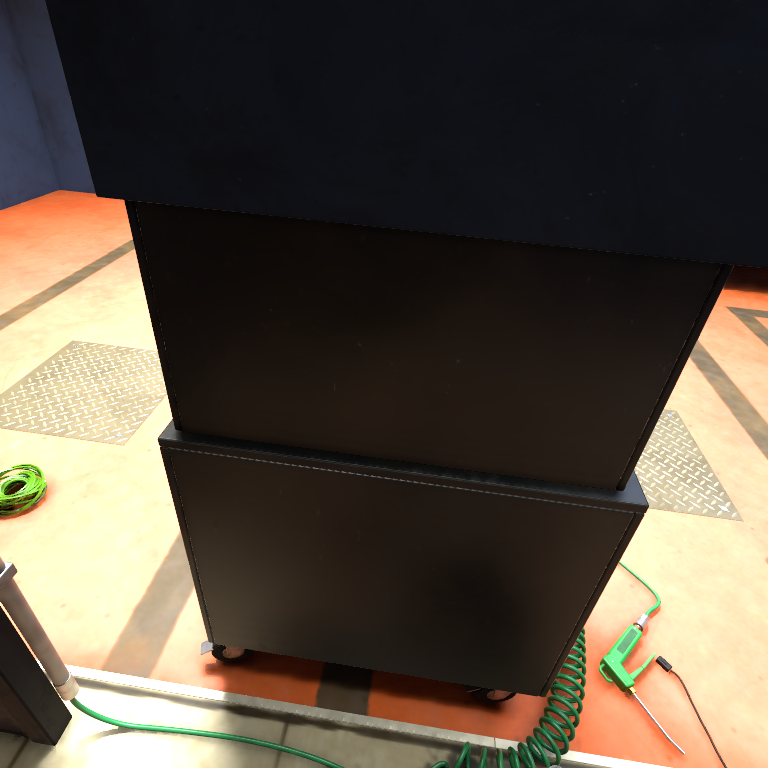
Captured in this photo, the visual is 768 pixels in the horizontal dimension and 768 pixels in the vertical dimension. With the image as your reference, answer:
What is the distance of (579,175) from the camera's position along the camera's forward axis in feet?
1.156

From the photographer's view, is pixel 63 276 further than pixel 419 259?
Yes

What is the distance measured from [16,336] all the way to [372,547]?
5.814 ft

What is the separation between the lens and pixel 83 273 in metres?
2.254

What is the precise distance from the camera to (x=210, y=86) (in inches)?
13.74

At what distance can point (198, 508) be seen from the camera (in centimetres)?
63.8

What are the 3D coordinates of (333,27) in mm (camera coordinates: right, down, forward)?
(-33, -232, 321)

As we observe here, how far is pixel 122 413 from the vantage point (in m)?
1.461

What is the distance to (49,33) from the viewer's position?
281.9cm

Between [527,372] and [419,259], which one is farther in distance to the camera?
[527,372]

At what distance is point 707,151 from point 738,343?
2.216 meters

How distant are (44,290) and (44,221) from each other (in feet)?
3.296

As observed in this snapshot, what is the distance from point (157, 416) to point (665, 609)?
4.568 ft

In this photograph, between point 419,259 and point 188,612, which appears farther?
point 188,612

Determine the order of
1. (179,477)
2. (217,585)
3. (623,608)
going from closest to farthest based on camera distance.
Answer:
(179,477) → (217,585) → (623,608)

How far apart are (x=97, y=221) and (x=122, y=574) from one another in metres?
2.518

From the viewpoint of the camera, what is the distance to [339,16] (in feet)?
1.040

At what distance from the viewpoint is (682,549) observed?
3.903 feet

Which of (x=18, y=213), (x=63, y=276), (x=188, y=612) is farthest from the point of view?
(x=18, y=213)

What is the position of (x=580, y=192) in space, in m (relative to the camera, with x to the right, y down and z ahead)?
(0.143, -0.139, 0.359)

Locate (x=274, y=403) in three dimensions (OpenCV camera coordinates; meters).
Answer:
(-0.121, 0.022, 0.545)

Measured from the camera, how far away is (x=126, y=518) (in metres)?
1.153

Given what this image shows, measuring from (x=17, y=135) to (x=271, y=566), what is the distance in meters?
3.503
